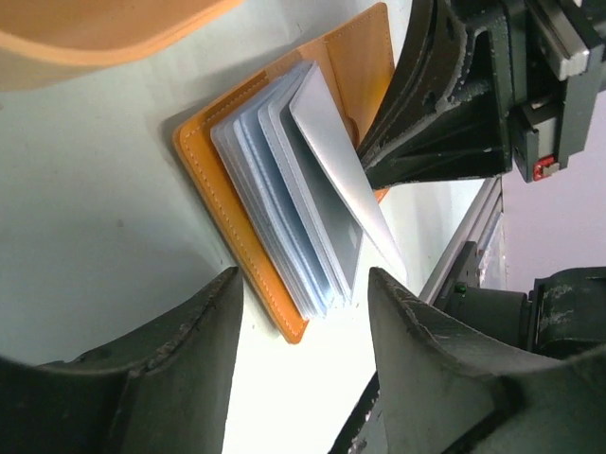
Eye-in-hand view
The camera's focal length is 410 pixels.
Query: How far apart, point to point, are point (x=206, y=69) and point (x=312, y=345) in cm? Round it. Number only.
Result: 14
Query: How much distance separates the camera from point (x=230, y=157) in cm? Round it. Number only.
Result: 14
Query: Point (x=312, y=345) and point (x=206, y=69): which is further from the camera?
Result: point (x=312, y=345)
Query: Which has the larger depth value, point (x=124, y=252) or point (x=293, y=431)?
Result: point (x=293, y=431)
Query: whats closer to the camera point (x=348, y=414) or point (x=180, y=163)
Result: point (x=180, y=163)
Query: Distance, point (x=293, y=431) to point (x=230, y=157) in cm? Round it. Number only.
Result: 13
